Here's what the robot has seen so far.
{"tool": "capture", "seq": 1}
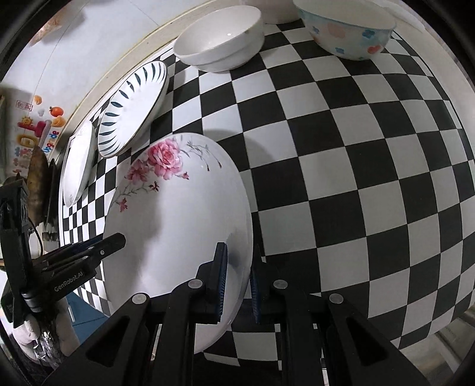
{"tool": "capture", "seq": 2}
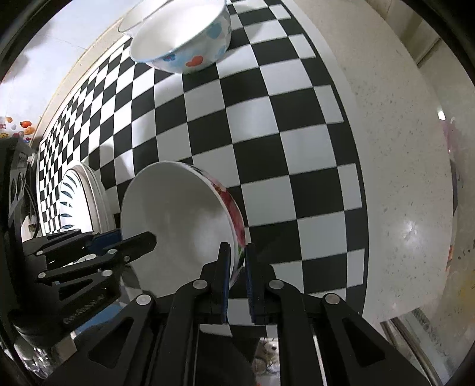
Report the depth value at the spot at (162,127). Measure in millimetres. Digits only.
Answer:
197
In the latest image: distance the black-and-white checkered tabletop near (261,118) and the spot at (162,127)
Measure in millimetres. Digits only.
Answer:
119
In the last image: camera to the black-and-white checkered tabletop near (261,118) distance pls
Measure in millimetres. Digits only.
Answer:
163
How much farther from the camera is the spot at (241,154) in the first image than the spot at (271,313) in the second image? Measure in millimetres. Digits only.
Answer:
114
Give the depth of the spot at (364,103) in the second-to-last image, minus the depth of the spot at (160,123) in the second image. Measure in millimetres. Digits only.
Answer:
-66
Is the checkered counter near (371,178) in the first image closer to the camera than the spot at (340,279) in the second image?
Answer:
Yes.
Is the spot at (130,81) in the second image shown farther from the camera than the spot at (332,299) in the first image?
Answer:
Yes.
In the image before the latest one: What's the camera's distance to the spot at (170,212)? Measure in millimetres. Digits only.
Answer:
179
